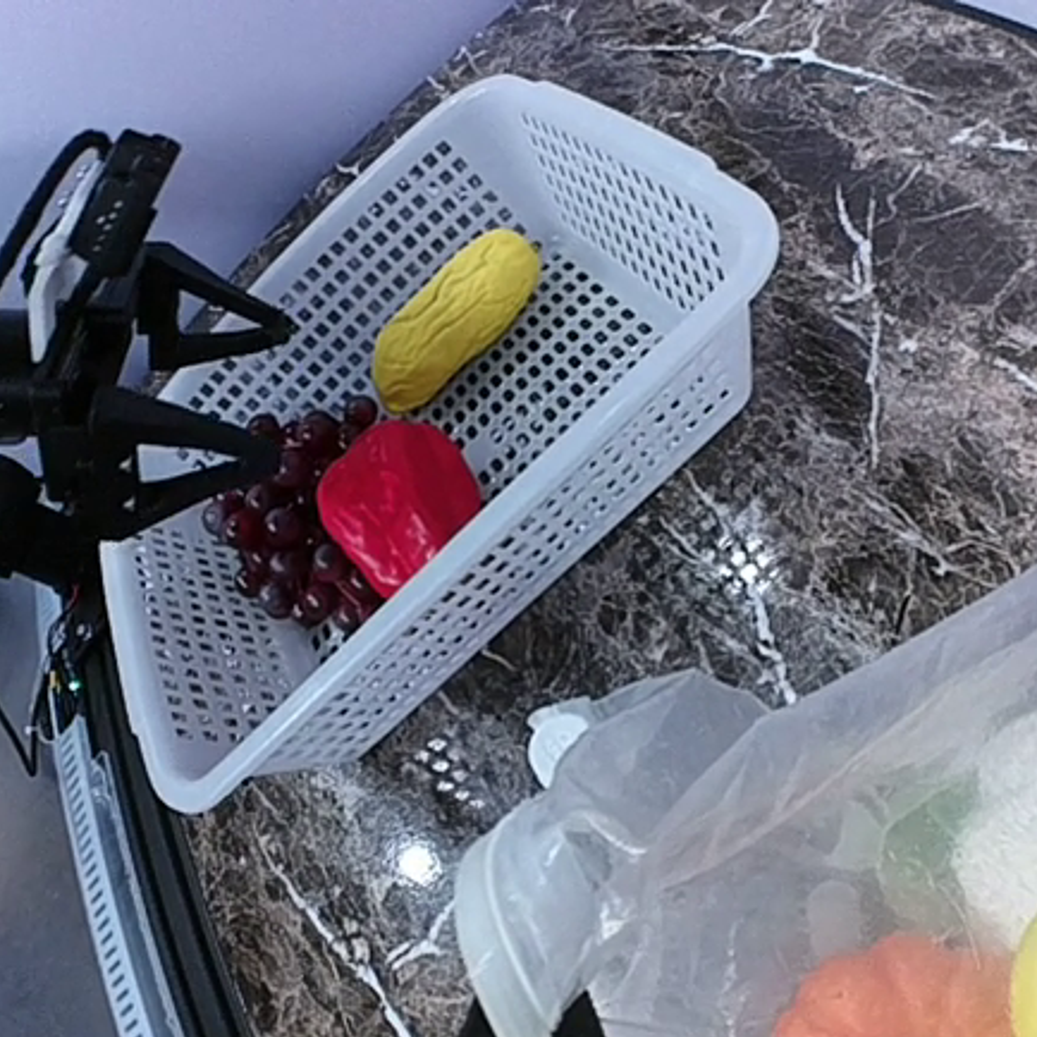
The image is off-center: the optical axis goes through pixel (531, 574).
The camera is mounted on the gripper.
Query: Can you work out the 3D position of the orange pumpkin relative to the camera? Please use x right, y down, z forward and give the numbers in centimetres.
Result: (11.1, 12.5, 19.5)
